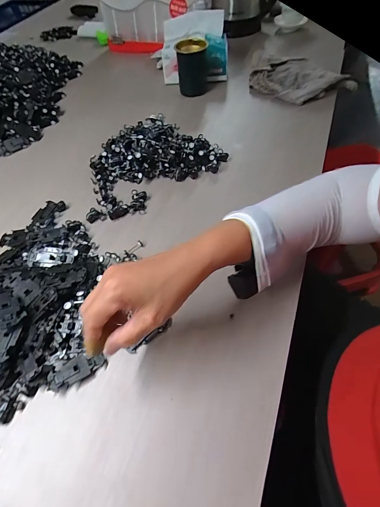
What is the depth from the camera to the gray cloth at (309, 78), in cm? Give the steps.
Edge pixels: (252, 68), (356, 89)
Physical span across the line of sight ~ 24.4 cm
Span in pixels = sqrt((356 - 252)**2 + (89 - 68)**2) = 106 px
Focal length ~ 300 px
Depth = focal length * physical span / span in pixels = 300 * 24.4 / 106 = 69.1 cm
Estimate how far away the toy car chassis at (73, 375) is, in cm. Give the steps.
Edge pixels: (48, 387), (106, 360)
Physical span across the line of sight ~ 7.8 cm
Span in pixels = sqrt((106 - 48)**2 + (387 - 360)**2) = 64 px
Depth = focal length * physical span / span in pixels = 300 * 7.8 / 64 = 36.6 cm
